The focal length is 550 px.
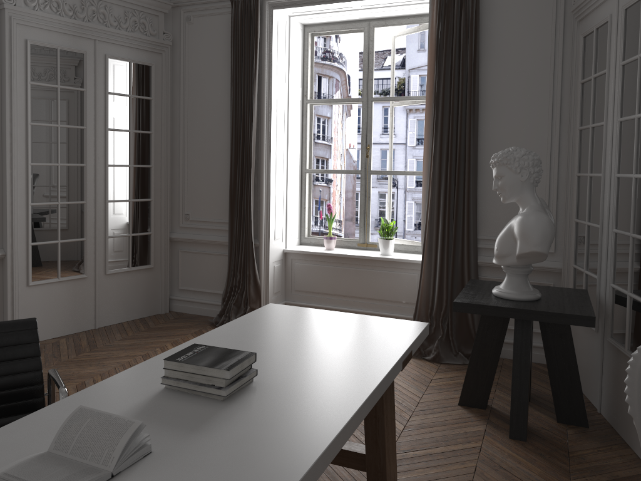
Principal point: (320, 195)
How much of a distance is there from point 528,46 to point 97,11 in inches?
146

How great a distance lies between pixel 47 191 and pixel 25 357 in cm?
299

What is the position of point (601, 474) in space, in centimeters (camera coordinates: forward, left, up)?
(279, -142, -141)

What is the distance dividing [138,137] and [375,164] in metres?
4.11

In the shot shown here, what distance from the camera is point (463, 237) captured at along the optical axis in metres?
4.53

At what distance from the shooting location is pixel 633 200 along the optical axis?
3.10 metres

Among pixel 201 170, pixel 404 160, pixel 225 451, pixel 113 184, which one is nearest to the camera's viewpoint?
pixel 225 451

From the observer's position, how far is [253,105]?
525 centimetres

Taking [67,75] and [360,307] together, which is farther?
[360,307]

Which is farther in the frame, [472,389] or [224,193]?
[224,193]

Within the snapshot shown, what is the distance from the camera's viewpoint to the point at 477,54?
4.47m

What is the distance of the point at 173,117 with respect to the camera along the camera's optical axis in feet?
18.7

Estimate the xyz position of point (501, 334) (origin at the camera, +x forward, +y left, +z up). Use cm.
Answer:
(346, -113, -87)

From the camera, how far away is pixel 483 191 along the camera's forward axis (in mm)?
4552

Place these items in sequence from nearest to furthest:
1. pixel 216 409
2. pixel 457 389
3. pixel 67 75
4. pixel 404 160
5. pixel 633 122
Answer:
pixel 216 409 < pixel 633 122 < pixel 457 389 < pixel 67 75 < pixel 404 160

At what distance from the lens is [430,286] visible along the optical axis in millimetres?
4614

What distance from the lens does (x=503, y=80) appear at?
4.46m

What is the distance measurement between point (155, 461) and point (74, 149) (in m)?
4.01

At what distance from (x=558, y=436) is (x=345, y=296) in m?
2.54

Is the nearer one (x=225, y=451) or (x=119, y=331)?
(x=225, y=451)

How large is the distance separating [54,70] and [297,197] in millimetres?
2554

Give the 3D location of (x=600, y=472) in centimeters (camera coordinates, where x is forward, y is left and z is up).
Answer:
(281, -142, -140)

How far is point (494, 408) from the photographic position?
3550 millimetres
